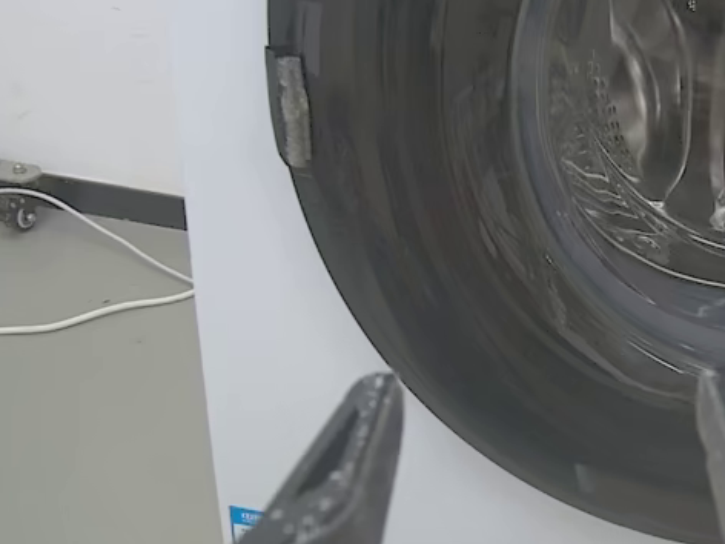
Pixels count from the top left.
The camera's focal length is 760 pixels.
Depth comparison between pixel (146, 77) and pixel (400, 352): which is farther?
Answer:
Pixel (146, 77), it's more distant.
Depth comparison between pixel (486, 285) and pixel (117, 510): which is farther?
Answer:
Pixel (117, 510), it's more distant.
Depth to pixel (369, 33), please.
Answer:
33.0 centimetres.
